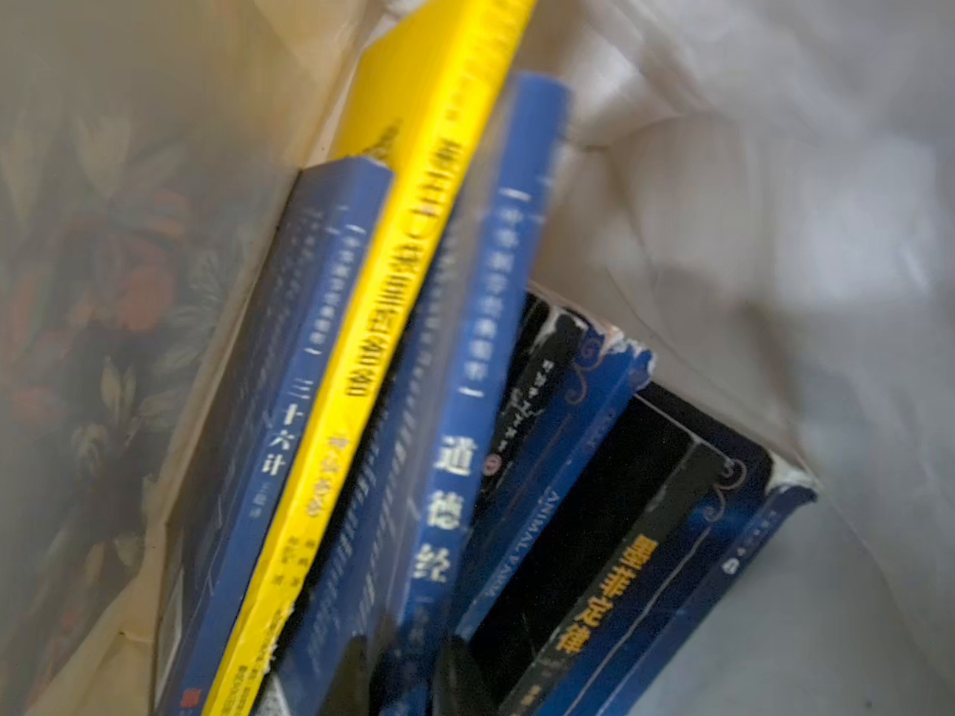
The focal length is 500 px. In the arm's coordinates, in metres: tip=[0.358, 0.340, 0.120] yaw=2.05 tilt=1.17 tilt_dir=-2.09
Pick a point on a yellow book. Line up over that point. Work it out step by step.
Yellow book: at (397, 312)
Going straight down, the gripper lands at: (590, 647)
Error right in the image ≈ 0.004 m
Error up in the image ≈ 0.064 m
Image right, in the arm's axes = (cos(yaw), sin(yaw)) = (cos(2.05), sin(2.05)) = (-0.461, 0.887)
Image up, in the arm's axes = (-sin(yaw), cos(yaw)) = (-0.887, -0.461)
Move = error right * image right + error up * image up = 0.004 * (-0.461, 0.887) + 0.064 * (-0.887, -0.461) = (-0.059, -0.026) m
New position = tip + move = (0.358, 0.340) + (-0.059, -0.026) = (0.299, 0.314) m
Length of the move = sqrt((-0.059)^2 + (-0.026)^2) = 0.064 m
Lined up to begin with (within 0.02 m)? 0.064 >= 0.02, so no
